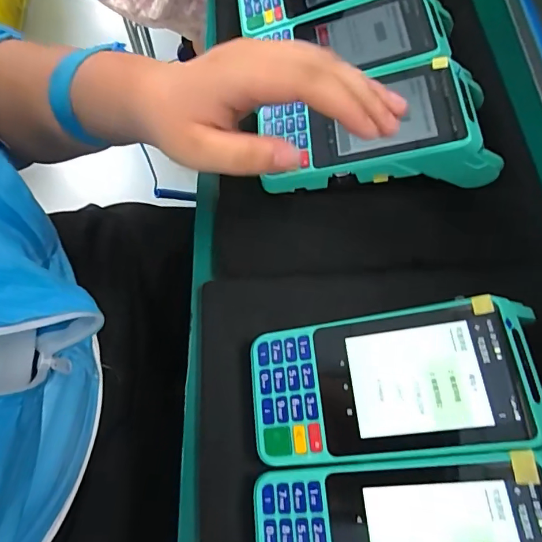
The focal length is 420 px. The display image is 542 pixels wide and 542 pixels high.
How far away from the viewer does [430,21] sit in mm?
299

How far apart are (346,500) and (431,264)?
157 millimetres

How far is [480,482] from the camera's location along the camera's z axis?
20.4cm

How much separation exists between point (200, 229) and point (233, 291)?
0.164 feet

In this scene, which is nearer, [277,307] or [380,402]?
[380,402]

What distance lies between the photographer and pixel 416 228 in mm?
301

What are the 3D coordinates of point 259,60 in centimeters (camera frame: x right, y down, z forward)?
(-0.5, -9.9, 19.3)

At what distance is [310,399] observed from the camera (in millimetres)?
239

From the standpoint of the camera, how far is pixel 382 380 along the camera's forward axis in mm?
231

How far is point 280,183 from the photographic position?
1.001 ft

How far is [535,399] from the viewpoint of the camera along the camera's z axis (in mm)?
211

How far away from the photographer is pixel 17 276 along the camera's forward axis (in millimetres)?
224

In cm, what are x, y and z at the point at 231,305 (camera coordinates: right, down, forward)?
(-2.8, 2.4, 30.4)

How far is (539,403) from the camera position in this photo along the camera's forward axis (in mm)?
210

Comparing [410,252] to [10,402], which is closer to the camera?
[10,402]

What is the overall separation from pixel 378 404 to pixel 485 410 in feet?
0.17

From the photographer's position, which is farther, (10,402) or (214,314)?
(214,314)

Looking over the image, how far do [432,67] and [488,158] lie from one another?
74 millimetres

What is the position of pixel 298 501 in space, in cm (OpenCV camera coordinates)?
(1.4, 11.8, 22.4)

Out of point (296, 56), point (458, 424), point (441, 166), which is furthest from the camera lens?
point (441, 166)

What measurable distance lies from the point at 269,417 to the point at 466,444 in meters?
0.10

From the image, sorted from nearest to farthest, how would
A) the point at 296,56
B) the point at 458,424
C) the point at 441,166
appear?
the point at 296,56
the point at 458,424
the point at 441,166

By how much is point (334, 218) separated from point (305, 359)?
0.10 m
